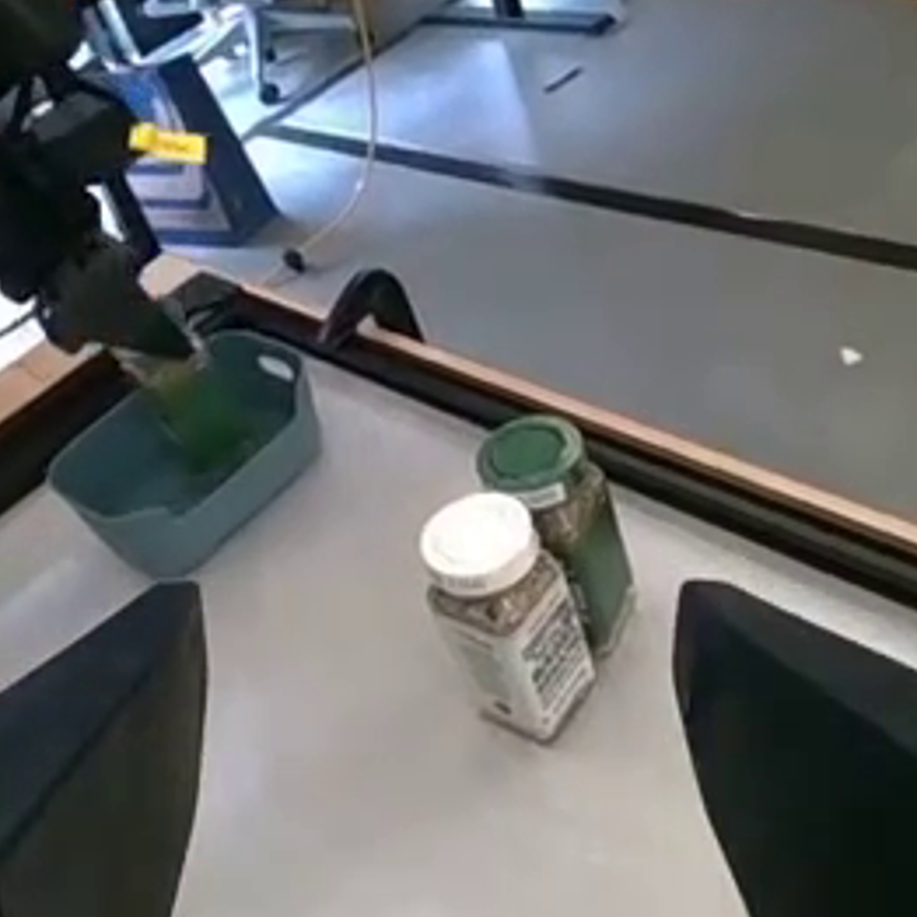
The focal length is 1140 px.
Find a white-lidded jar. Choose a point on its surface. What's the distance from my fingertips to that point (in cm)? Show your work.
Where the fingertips would meet: at (456, 626), depth ≈ 10.9 cm
White-lidded jar: at (502, 600), depth ≈ 43.7 cm
Ahead = object depth − fingertip depth = 43.7 − 10.9 = 32.8 cm
Right of the fingertips ≈ 4.9 cm
Down from the fingertips ≈ 4.6 cm
Distance = √(ahead² + right² + down²) = √(32.8² + 4.9² + 4.6²) = 33.5 cm
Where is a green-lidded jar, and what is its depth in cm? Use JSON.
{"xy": [540, 467], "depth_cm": 46.6}
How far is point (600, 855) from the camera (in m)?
0.44
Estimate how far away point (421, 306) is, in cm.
253.4
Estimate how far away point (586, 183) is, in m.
2.70
